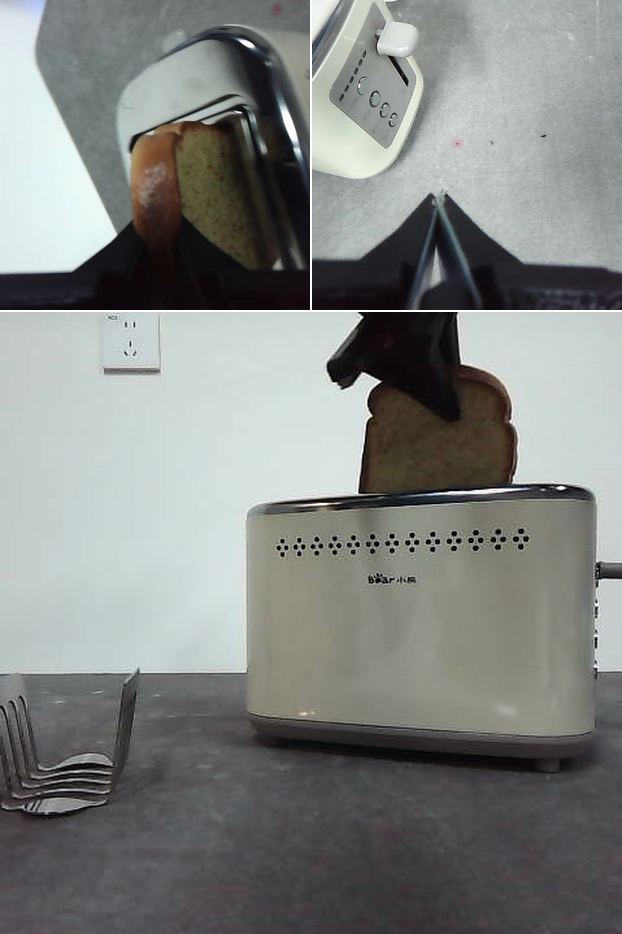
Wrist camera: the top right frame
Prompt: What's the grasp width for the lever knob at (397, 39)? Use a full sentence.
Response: To fit around the lever knob at (397, 39), the fingers should spread 0.029 m.

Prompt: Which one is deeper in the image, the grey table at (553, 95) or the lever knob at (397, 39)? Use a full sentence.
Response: Measured from the camera, the farther of the lever knob at (397, 39) and the grey table at (553, 95) is the grey table.

